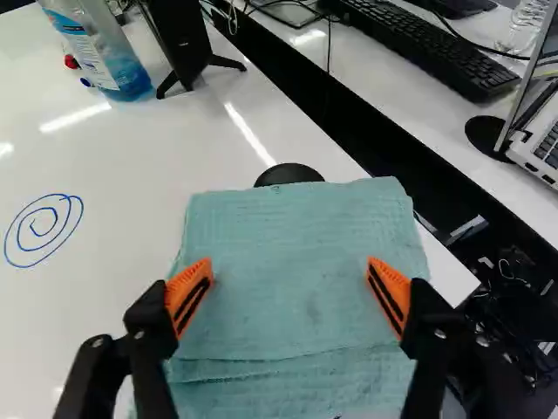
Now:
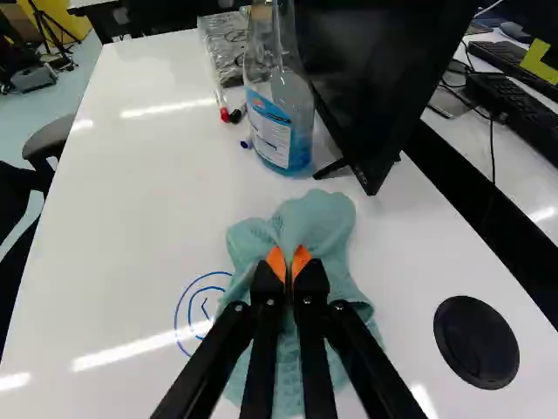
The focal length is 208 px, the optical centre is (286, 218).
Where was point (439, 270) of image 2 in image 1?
[266, 148]
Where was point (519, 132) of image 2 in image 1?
[361, 28]
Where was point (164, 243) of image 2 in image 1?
out of view
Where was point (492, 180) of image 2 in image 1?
[326, 69]
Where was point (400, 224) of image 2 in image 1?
[236, 120]
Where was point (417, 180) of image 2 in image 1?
[259, 82]
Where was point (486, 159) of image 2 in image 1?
[326, 54]
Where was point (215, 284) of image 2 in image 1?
[44, 205]
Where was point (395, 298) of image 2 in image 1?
[221, 177]
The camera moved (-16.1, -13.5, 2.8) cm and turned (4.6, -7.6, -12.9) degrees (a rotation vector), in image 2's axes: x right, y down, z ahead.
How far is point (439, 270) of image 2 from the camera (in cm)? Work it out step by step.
Match in image 1: (266, 148)
Lens distortion: small
Corrected for the turn = (266, 148) rotated by (-4.6, 7.6, 12.9) degrees = (307, 166)
Parallax in x = 307 - 439 = -132 px
Pixels from centre = 307 - 286 = 21 px
Depth = (focal length * move right - pixels from centre * move ahead) / parallax = (208 * (-16.1) - 21 * 2.8) / (-132) = (-3348.8 - 58.8) / (-132) = -3407.6 / (-132) = 25.8 cm
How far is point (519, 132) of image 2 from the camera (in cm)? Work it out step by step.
Match in image 1: (361, 28)
Lens distortion: too large to triangulate
Estimated depth: about 38.1 cm
